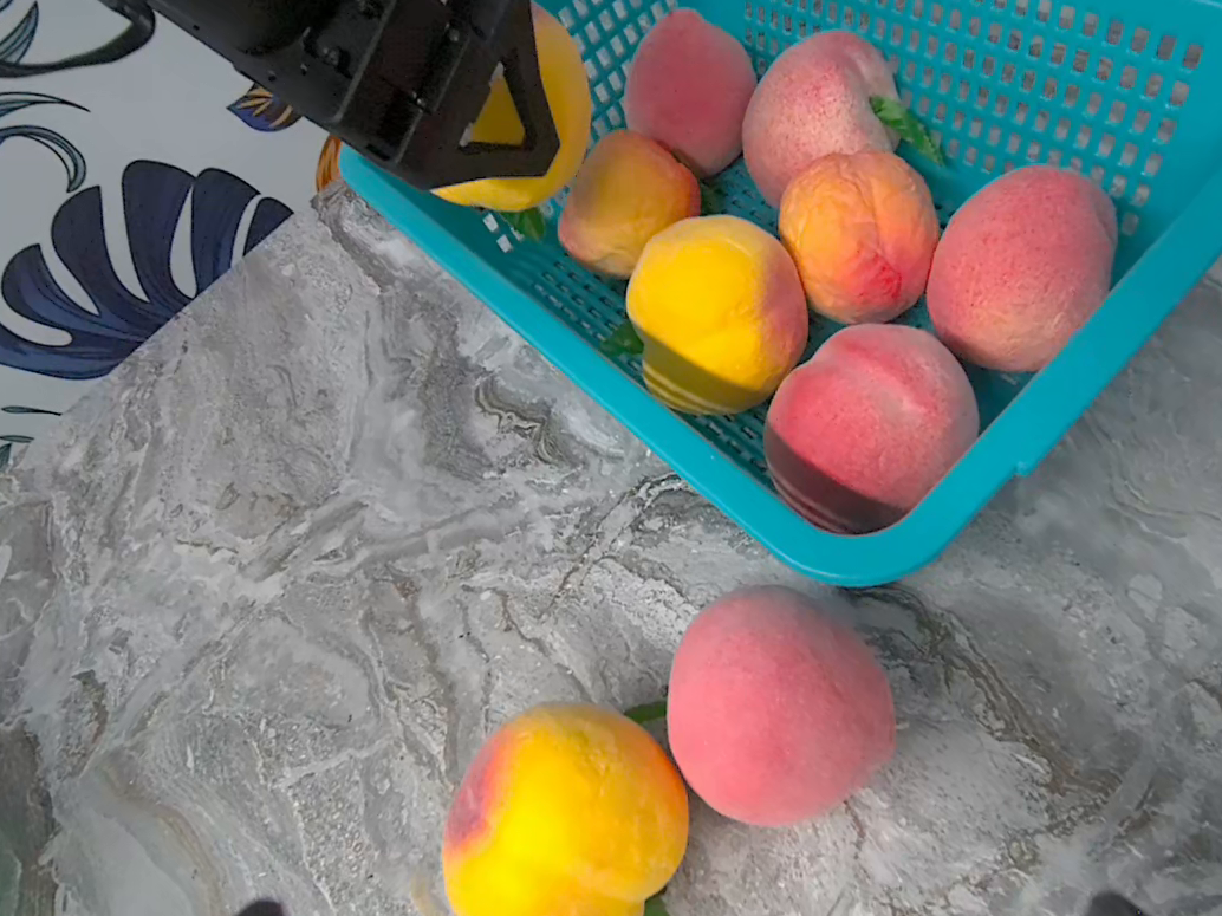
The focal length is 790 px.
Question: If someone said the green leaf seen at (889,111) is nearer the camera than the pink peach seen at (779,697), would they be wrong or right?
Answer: wrong

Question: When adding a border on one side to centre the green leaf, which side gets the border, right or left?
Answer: right

